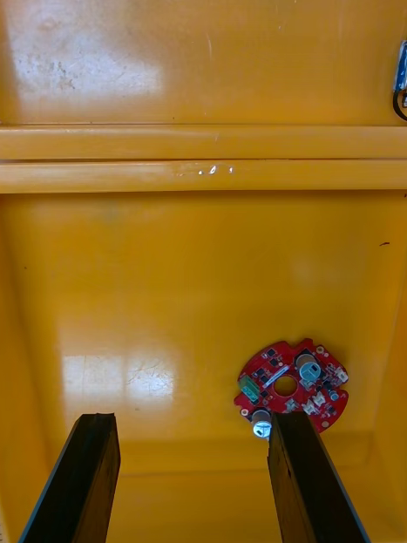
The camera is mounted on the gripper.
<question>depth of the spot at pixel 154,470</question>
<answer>32.1 cm</answer>
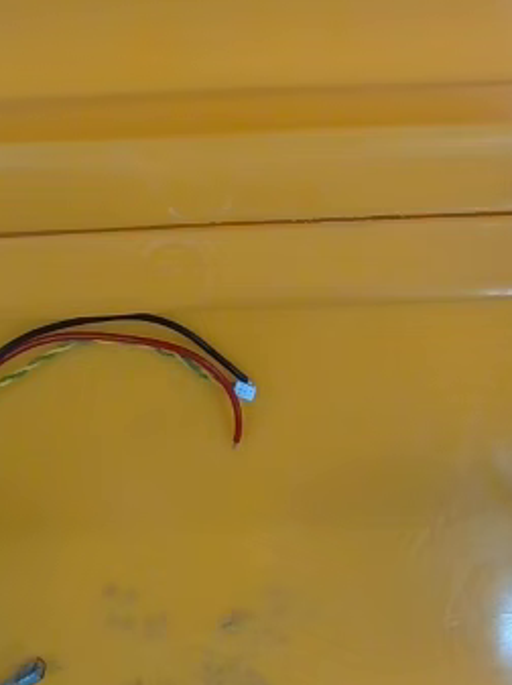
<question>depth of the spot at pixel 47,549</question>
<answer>22.9 cm</answer>
